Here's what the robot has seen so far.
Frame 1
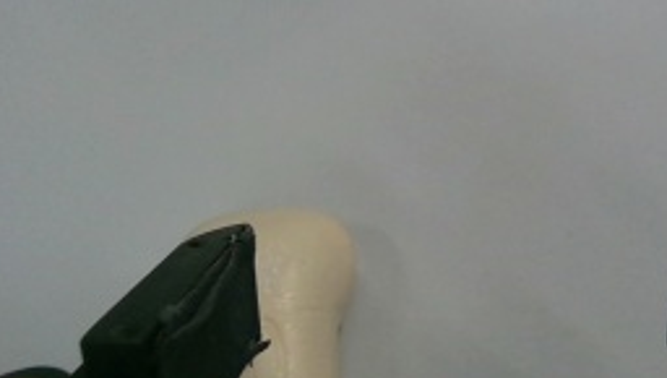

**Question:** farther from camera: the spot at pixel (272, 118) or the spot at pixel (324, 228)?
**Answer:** The spot at pixel (272, 118).

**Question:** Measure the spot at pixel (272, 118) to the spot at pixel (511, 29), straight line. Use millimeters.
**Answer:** 96mm.

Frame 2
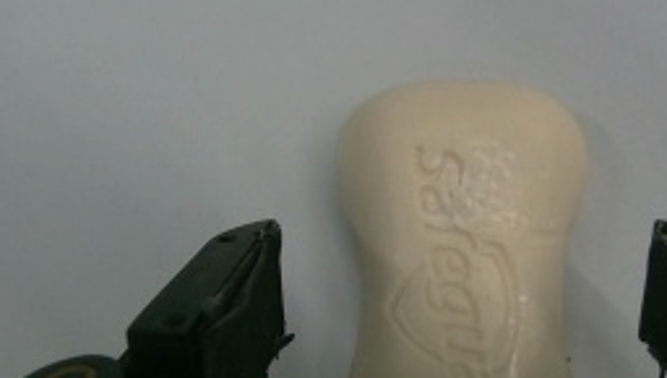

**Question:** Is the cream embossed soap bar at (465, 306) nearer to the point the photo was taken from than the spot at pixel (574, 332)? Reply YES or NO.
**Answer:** YES.

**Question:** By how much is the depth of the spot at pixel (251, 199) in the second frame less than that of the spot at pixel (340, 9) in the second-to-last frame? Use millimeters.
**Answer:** 85mm.

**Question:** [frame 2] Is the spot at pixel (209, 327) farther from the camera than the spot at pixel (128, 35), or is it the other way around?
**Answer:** The spot at pixel (128, 35).

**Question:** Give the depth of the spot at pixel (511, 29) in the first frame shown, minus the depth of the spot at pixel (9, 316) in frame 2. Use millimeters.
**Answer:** 67mm.

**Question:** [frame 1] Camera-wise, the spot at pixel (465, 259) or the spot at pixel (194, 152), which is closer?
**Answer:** The spot at pixel (465, 259).

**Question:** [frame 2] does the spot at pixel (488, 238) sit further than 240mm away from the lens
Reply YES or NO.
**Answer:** NO.

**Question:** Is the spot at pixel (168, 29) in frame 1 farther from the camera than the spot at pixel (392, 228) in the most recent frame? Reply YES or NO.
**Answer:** YES.

